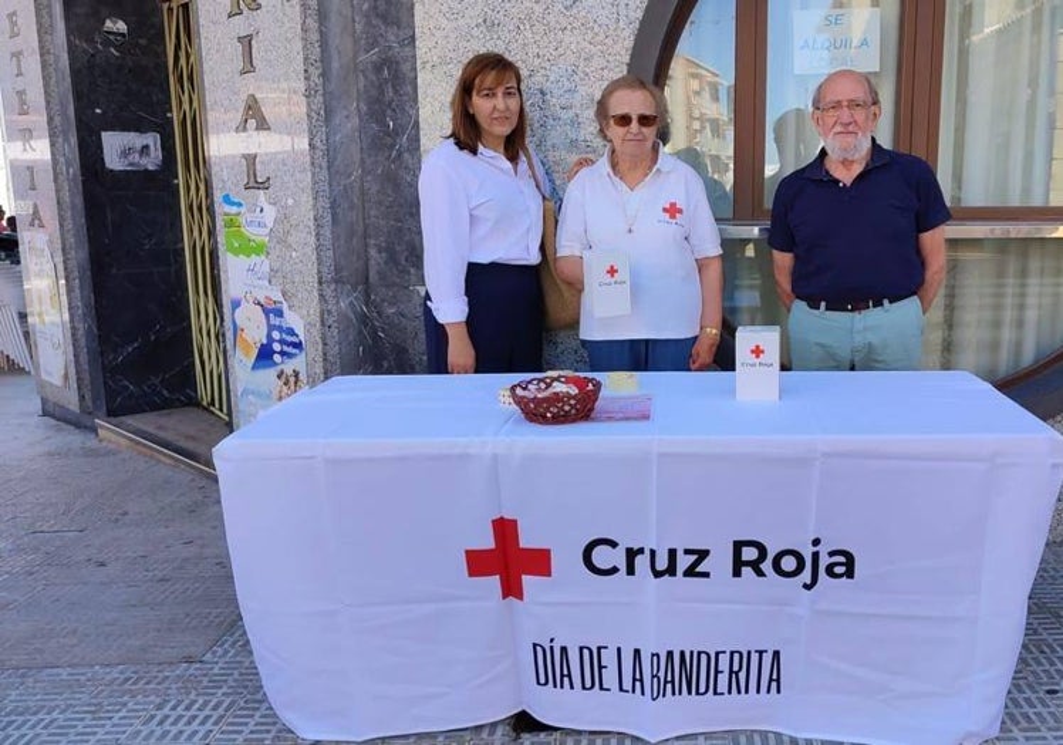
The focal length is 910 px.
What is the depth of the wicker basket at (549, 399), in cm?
219.7
